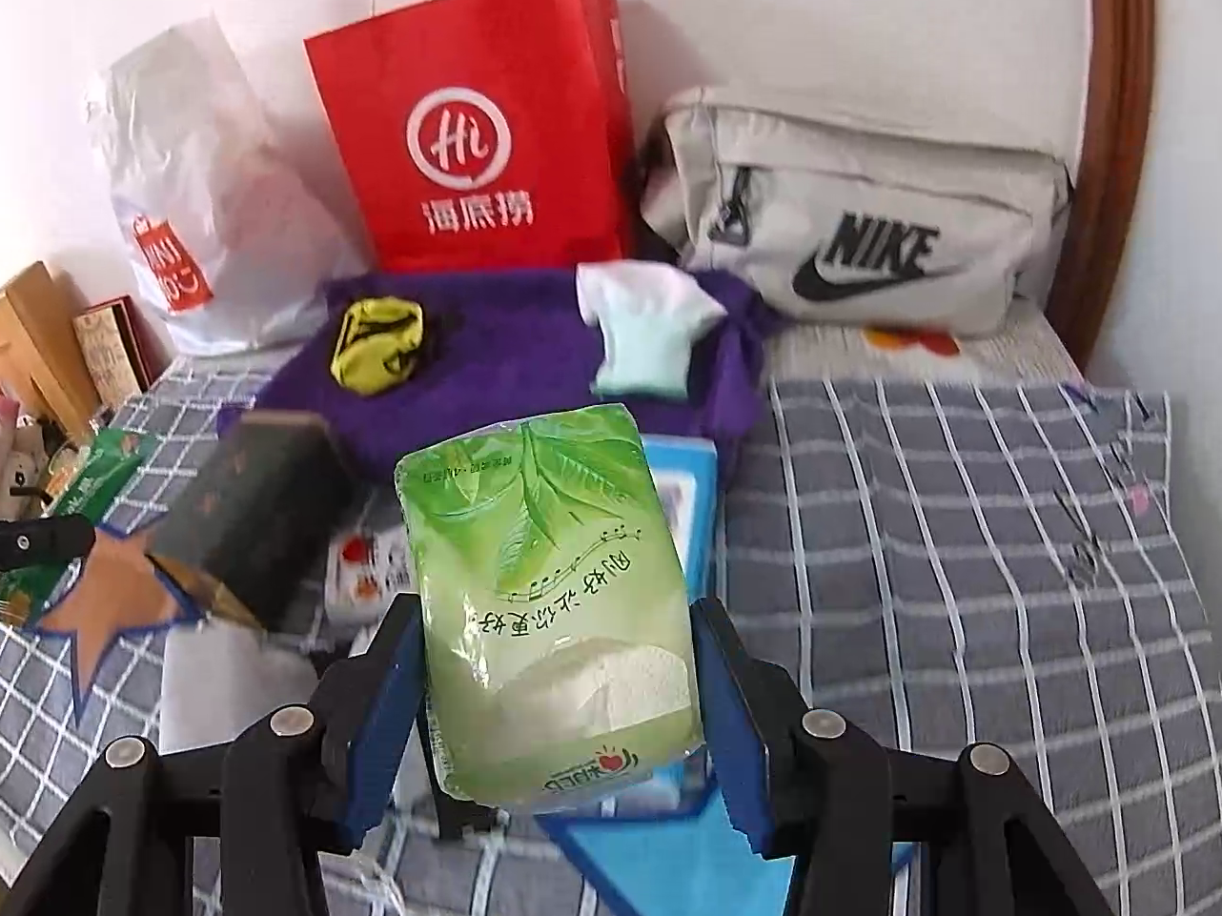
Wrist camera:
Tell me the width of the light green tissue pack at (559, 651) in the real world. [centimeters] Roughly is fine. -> 5 cm
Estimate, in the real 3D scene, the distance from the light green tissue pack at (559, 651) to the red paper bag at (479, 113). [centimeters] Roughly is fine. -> 41 cm
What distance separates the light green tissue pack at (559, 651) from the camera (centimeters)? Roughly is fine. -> 10 cm
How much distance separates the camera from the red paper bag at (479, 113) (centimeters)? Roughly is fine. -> 38 cm
